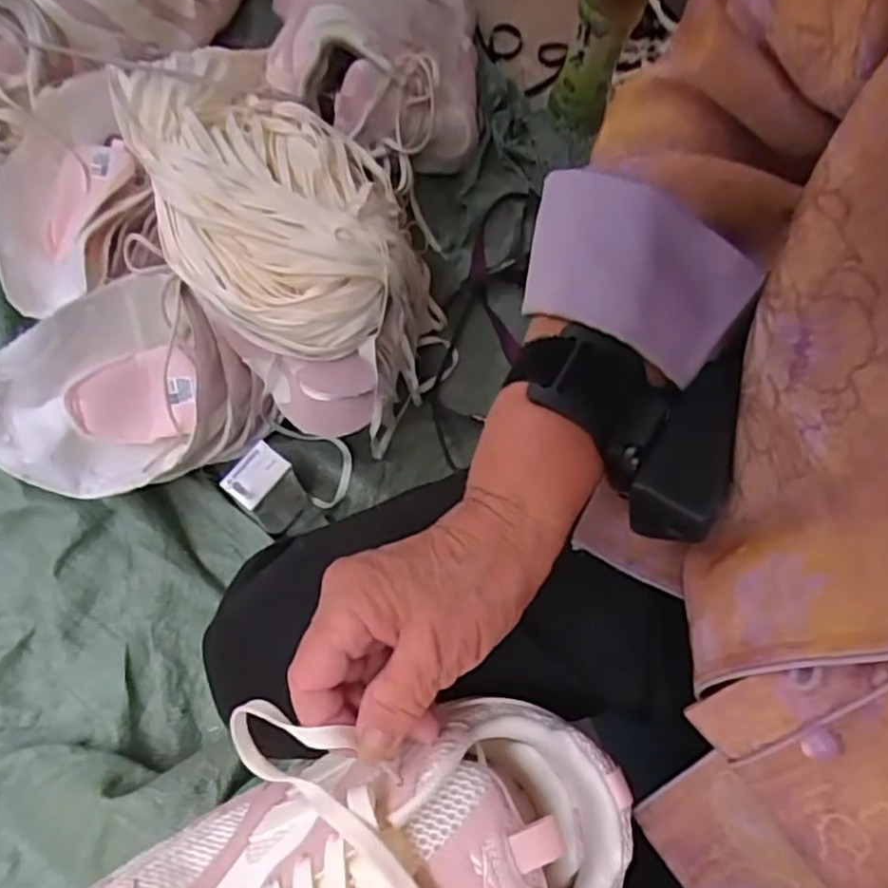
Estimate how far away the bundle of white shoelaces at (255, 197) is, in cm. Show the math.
Edge pixels: (113, 76), (434, 324)
Actual size ~ 35.3 cm
Size in the image = sqrt((434 - 113)**2 + (324 - 76)**2) = 406 px
Focal length ~ 710 px
Depth = focal length * actual size / size in the image = 710 * 35.3 / 406 = 61.7 cm
